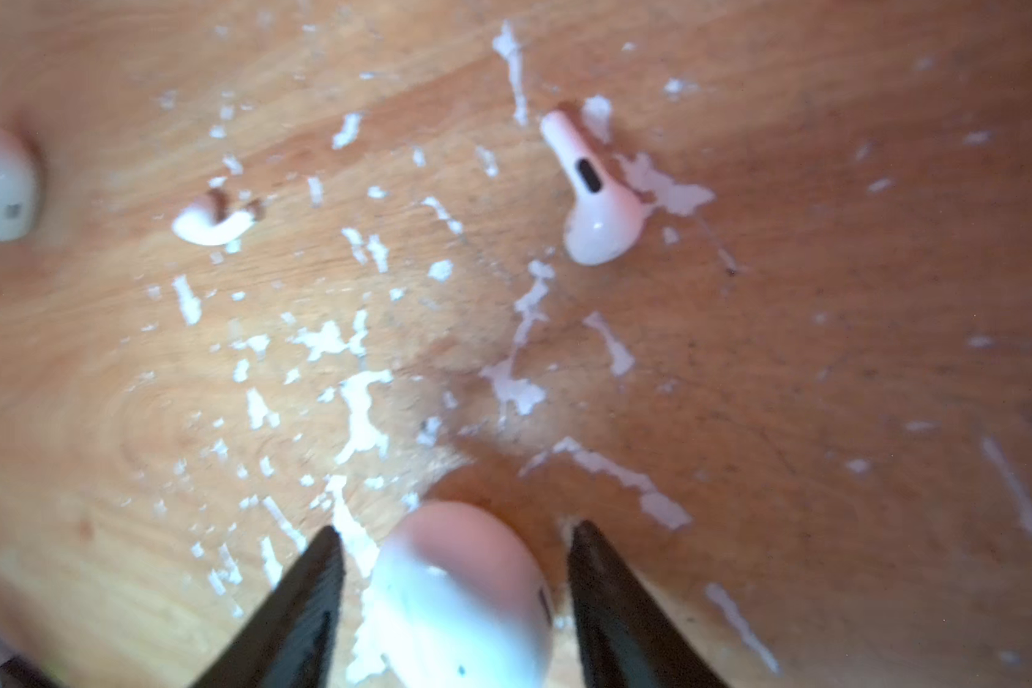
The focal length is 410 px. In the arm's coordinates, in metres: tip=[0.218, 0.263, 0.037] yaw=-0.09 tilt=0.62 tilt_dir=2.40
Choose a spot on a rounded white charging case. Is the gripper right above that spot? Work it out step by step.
Rounded white charging case: pixel (457, 595)
Spot straight below the gripper: (476, 516)
Error right in the picture ≈ 0.000 m
Error up in the picture ≈ -0.014 m
Picture right, in the arm's axes = (cos(yaw), sin(yaw)) = (cos(-0.09), sin(-0.09)) = (0.996, -0.090)
Picture up, in the arm's axes = (-sin(yaw), cos(yaw)) = (0.090, 0.996)
Move = error right · picture right + error up · picture up = 0.000 · (0.996, -0.090) + (-0.014) · (0.090, 0.996) = (-0.001, -0.014) m
New position = tip + move = (0.218, 0.263) + (-0.001, -0.014) = (0.217, 0.249) m
Length of the move = √((-0.001)² + (-0.014)²) = 0.014 m
Lined up (within 0.02 m)? 0.014 < 0.02, so yes
